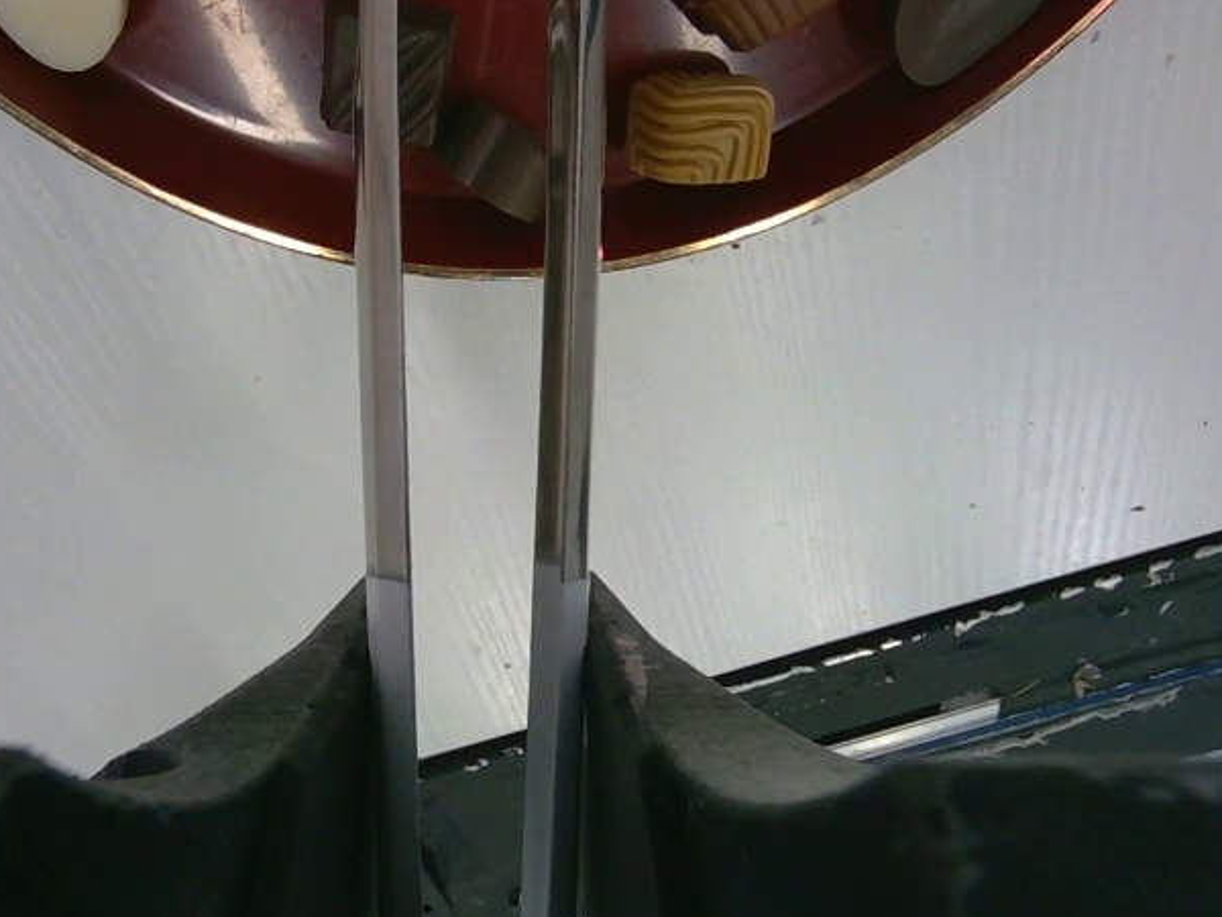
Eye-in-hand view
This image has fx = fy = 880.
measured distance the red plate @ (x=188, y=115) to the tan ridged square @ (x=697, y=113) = 0.108 metres.
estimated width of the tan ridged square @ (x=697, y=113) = 0.029 metres.
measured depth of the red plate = 0.190 metres.
